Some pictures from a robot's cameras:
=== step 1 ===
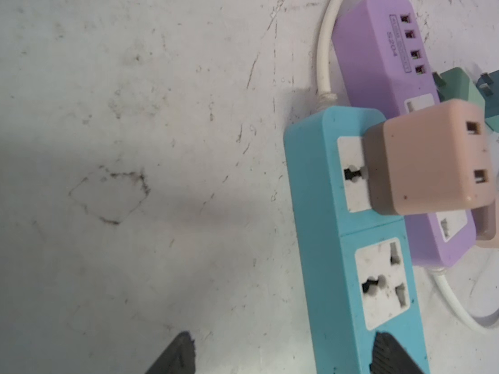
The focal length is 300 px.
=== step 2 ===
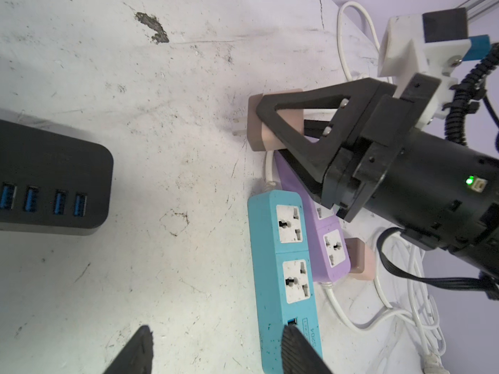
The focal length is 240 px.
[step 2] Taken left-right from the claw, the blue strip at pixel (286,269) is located sixty millimetres to the right.
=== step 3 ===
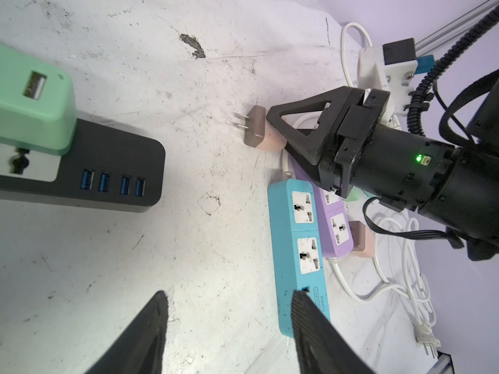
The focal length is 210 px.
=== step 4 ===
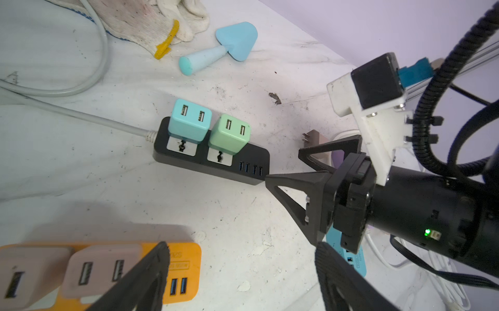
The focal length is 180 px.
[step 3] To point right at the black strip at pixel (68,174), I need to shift ninety-eight millimetres to the left and thirty-six millimetres up.
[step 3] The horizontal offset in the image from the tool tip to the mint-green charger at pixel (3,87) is ninety millimetres to the left.
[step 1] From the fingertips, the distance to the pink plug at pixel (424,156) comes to eighty-six millimetres.
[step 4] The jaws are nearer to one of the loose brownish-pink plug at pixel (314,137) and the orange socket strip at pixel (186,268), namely the orange socket strip.
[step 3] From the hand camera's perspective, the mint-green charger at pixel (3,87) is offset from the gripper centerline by eighty-two millimetres up.
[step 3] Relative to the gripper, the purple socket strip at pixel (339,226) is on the right.
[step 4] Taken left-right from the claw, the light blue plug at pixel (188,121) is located fifty-seven millimetres to the left.
